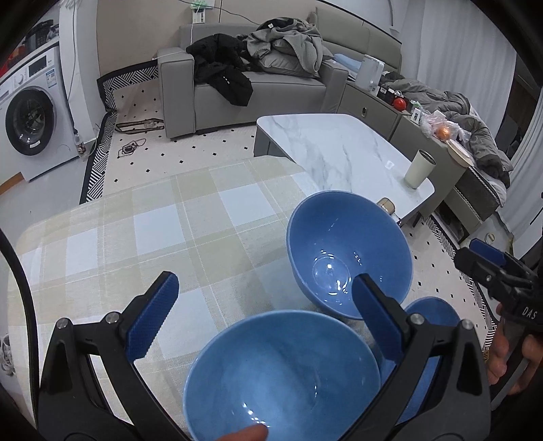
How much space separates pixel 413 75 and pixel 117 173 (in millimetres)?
4384

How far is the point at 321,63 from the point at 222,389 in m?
2.470

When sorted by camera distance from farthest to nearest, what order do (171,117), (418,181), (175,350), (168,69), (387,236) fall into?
(171,117), (168,69), (418,181), (387,236), (175,350)

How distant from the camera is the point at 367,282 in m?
0.103

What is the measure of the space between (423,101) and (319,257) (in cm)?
238.9

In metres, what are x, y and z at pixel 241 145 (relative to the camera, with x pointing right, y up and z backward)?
(-0.168, 0.550, -1.578)

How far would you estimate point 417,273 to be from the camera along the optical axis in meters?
1.059

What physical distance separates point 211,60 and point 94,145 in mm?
1260

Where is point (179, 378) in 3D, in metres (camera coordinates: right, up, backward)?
(-0.116, -0.229, -0.207)

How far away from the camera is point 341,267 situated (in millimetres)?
343

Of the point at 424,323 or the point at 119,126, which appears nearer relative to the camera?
the point at 424,323

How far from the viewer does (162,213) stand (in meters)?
0.383

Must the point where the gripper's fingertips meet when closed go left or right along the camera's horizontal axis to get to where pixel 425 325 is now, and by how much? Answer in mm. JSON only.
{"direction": "right", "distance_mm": 71}

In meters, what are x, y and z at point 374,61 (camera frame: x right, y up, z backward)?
(0.893, 1.231, -1.149)

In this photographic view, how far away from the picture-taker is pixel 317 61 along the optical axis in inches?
64.82

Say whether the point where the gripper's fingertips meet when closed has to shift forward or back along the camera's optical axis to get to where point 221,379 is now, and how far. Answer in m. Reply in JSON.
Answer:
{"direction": "forward", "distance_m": 0.053}

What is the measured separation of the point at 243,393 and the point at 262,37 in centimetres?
229.2

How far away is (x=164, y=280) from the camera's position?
0.321ft

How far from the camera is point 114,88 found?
158.0 centimetres

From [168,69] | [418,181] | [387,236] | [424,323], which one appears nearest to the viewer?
[424,323]

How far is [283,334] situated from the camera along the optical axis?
0.218m

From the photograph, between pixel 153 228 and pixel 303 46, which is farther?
pixel 303 46

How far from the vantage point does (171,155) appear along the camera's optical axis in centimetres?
140.5

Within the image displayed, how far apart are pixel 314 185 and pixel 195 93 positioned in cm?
132.0

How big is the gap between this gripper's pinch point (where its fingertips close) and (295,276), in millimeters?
123

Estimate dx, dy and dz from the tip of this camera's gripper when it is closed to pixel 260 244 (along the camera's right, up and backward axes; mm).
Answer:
(-3, -18, -250)

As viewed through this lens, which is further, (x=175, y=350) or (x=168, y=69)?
(x=168, y=69)
